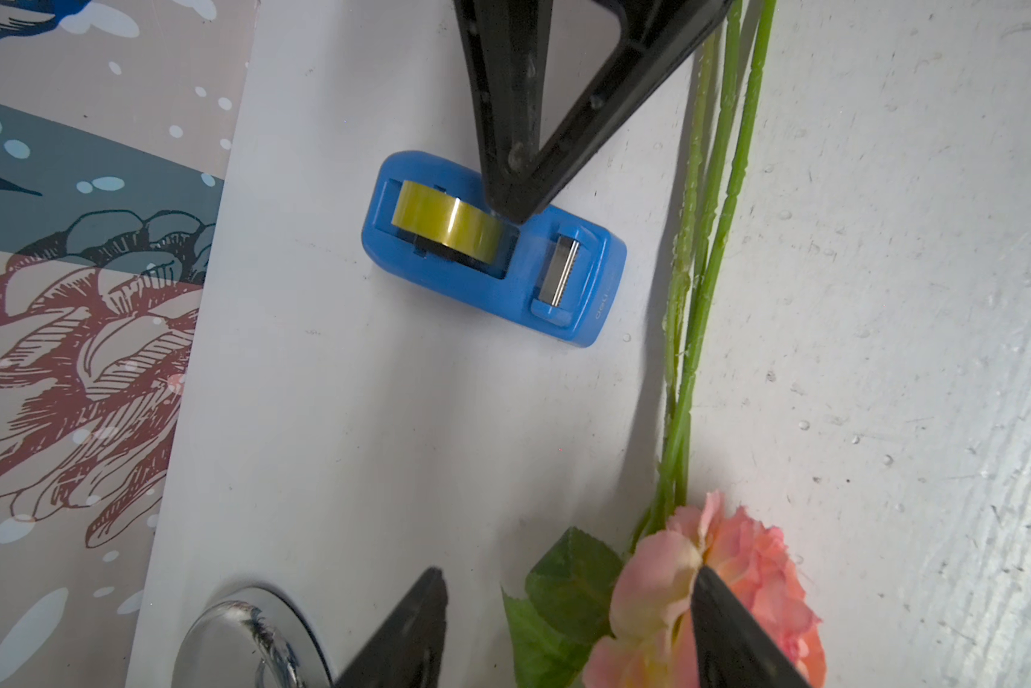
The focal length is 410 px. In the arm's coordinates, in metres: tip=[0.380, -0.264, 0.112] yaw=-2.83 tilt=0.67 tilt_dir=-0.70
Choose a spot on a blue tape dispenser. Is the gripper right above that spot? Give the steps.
Blue tape dispenser: pixel (520, 301)
Where the gripper would land: (649, 489)
Gap right in the picture ~ -0.048 m
Gap up in the picture ~ 0.080 m
Picture right, in the arm's axes = (cos(yaw), sin(yaw)) = (cos(-2.83), sin(-2.83)) = (-0.952, -0.307)
Picture up, in the arm's axes = (-sin(yaw), cos(yaw)) = (0.307, -0.952)
Move = gap right * picture right + gap up * picture up = -0.048 * (-0.952, -0.307) + 0.080 * (0.307, -0.952) = (0.070, -0.061) m
Target = tip + move = (0.380, -0.264) + (0.070, -0.061) = (0.450, -0.325) m
Length of the move = sqrt(0.070**2 + (-0.061)**2) = 0.093 m
Lined up (within 0.02 m)? 0.093 >= 0.02, so no
